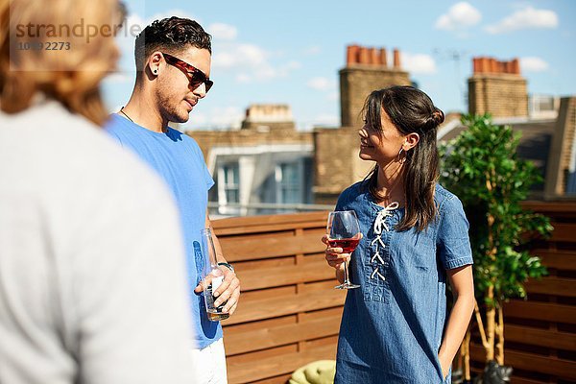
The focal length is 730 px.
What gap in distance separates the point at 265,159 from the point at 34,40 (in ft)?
95.9

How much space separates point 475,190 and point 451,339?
2.40 meters

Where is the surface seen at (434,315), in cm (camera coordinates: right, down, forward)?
(54, 45, 268)

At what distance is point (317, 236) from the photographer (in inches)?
196

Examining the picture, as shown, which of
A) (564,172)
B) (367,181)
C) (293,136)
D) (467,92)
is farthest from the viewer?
(293,136)

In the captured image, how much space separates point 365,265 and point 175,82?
98cm

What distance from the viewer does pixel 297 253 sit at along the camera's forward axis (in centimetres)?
489

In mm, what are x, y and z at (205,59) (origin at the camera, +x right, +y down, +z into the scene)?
(-309, -500, 2744)

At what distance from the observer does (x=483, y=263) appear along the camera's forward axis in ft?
16.1

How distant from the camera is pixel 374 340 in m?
2.69

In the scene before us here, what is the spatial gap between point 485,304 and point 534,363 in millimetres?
499

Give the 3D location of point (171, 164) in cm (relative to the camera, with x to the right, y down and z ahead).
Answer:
(-41, -10, 253)

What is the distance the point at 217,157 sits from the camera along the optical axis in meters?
28.8

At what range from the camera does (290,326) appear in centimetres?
486

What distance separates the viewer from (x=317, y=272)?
500cm

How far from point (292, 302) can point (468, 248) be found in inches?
90.7

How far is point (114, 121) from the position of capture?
8.29ft

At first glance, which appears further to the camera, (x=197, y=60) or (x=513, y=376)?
(x=513, y=376)

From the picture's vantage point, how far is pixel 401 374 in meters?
2.62

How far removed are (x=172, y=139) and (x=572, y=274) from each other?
3.22 m

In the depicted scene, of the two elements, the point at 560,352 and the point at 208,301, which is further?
the point at 560,352

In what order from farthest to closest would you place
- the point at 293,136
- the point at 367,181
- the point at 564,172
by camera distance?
the point at 293,136 → the point at 564,172 → the point at 367,181
